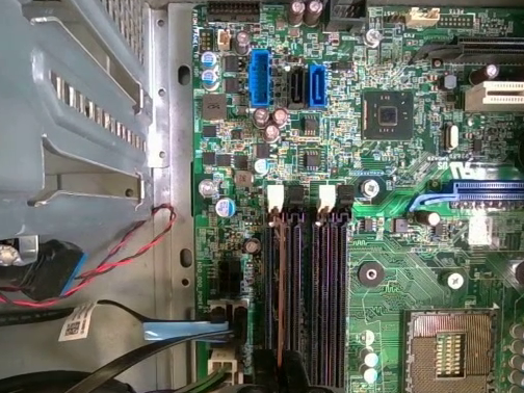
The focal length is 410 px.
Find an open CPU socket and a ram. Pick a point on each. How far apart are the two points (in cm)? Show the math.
Open CPU socket: at (451, 354), depth ~ 19.1 cm
Ram: at (280, 285), depth ~ 17.5 cm
Offset in the image plane ~ 8.9 cm
Depth offset = 19.1 - 17.5 = 1.6 cm
Straight-line distance = sqrt(offset in the image plane**2 + depth offset**2) = sqrt(8.9**2 + 1.6**2) = 9.0 cm
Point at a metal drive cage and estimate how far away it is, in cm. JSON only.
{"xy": [19, 107], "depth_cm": 6.9}
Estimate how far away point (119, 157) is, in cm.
13.5
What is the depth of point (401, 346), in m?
0.19
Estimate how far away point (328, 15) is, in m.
0.17
